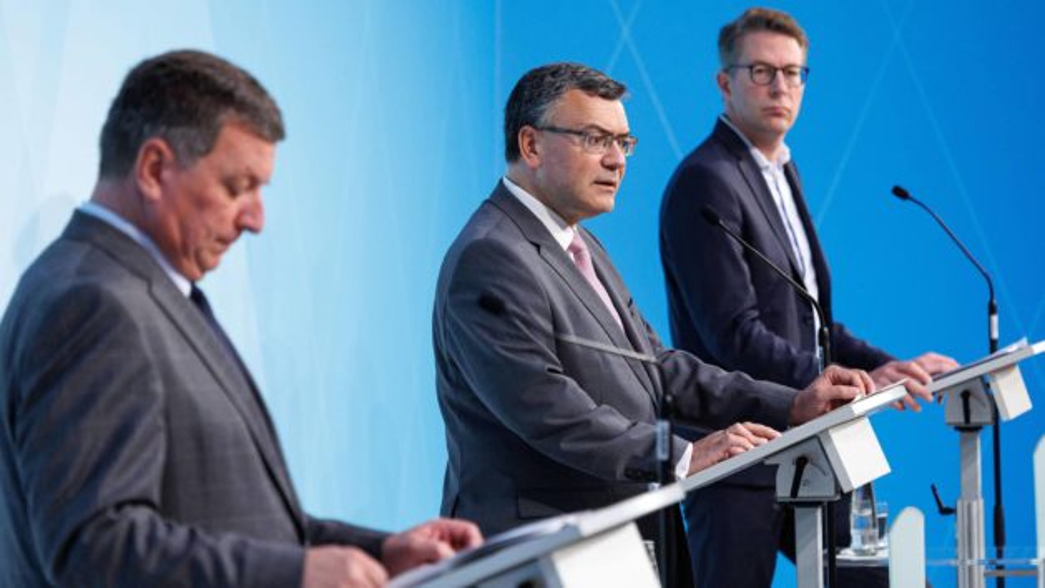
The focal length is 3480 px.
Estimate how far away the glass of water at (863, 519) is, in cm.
954.7
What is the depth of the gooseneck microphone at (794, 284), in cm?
755.5
